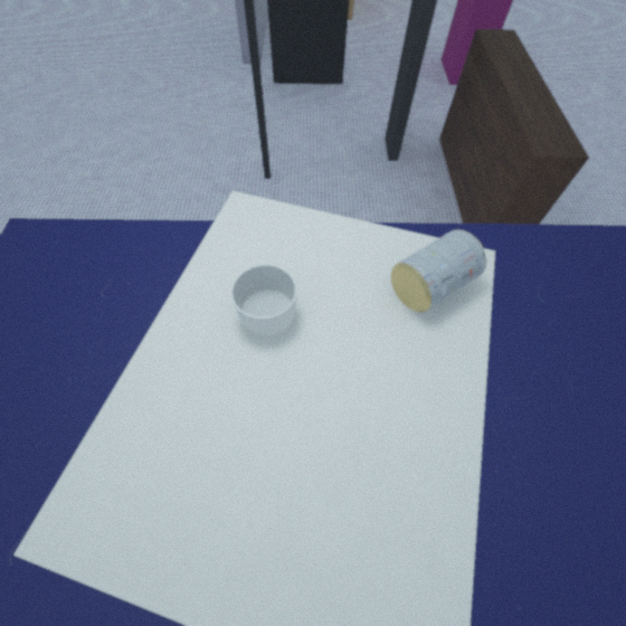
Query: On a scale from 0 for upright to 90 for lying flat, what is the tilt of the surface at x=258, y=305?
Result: About 90 degrees
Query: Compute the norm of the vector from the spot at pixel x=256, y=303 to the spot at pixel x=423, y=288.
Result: About 221 mm
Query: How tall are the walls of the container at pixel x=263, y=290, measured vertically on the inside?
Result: About 50 mm
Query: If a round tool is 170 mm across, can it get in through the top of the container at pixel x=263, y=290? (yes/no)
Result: No
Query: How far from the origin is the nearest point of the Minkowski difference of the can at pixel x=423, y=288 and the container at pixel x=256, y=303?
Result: About 132 mm
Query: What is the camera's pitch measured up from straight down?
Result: About 31 degrees
